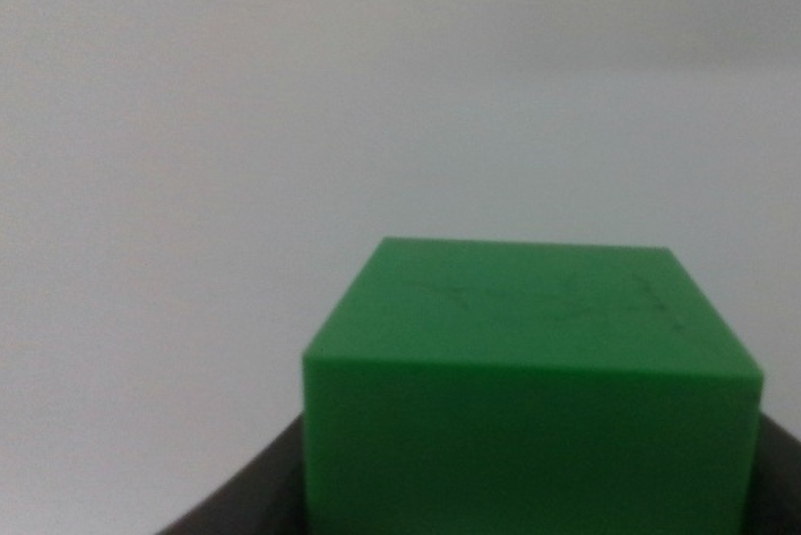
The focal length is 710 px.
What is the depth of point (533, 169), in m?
0.209
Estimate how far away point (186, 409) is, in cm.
22.6
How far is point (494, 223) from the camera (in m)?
0.212
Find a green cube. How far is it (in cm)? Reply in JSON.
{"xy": [527, 385], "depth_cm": 8.7}
